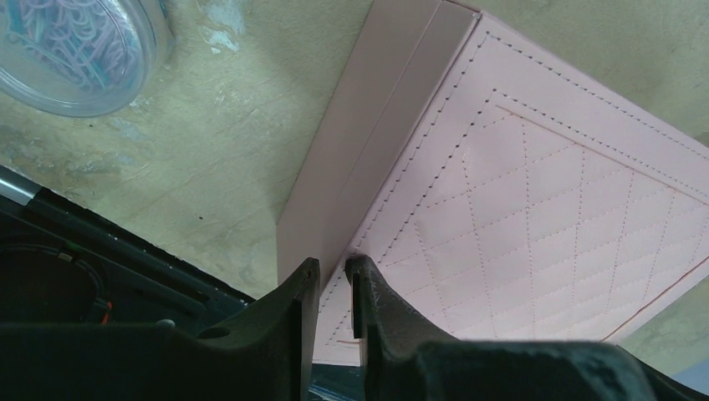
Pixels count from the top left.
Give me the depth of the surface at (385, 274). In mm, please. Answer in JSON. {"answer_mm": 154}
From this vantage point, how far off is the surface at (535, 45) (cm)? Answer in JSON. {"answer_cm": 10.5}
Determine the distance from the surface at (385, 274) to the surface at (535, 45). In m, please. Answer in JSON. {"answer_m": 0.100}
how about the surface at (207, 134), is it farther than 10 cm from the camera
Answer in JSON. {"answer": true}
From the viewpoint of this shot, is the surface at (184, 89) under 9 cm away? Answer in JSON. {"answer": false}
